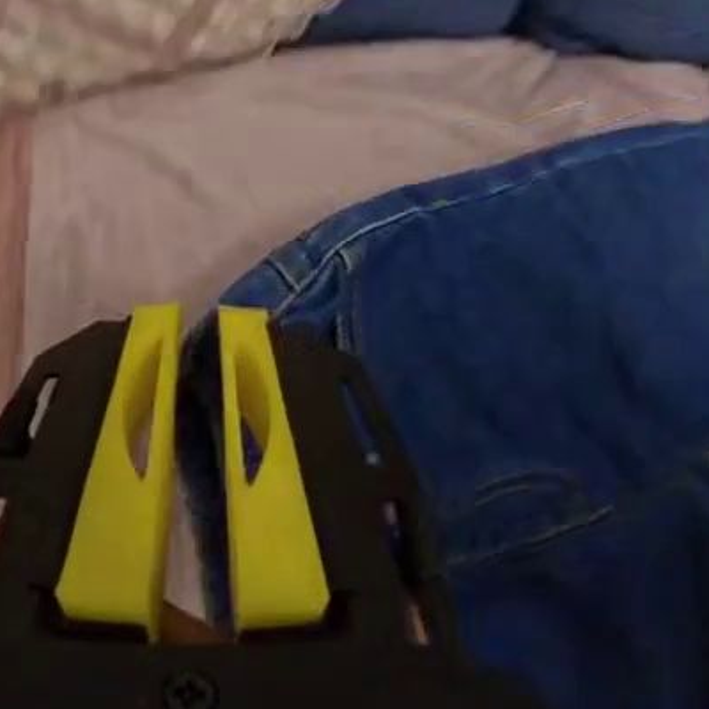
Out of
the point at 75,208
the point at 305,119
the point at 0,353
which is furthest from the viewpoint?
the point at 305,119

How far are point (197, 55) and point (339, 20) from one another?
213mm

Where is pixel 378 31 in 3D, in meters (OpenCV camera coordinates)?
(0.064, -0.482, 0.668)

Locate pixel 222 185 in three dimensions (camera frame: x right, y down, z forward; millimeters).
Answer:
(-145, -194, 531)

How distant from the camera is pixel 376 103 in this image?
24.74 inches

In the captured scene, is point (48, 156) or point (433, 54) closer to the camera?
point (48, 156)

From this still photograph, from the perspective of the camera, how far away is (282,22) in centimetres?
58.4

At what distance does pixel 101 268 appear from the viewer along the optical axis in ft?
1.494

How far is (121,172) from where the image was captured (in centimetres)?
51.7

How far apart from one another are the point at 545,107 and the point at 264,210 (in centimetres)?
49.7

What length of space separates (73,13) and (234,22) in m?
0.215

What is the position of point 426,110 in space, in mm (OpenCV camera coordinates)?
(113, -324, 638)

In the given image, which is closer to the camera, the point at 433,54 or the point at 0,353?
the point at 0,353

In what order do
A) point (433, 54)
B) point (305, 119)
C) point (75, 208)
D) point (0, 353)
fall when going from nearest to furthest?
1. point (0, 353)
2. point (75, 208)
3. point (305, 119)
4. point (433, 54)

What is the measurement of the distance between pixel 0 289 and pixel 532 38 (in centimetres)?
98.5

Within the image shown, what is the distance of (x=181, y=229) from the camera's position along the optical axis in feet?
1.626

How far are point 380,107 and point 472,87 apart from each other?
17.4 cm

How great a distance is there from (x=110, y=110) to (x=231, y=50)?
7.53 inches

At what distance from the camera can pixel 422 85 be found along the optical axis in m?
0.664

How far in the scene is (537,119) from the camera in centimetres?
68.7

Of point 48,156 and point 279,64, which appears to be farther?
point 279,64

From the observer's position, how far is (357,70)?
0.650 meters

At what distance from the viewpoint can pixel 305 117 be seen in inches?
23.51
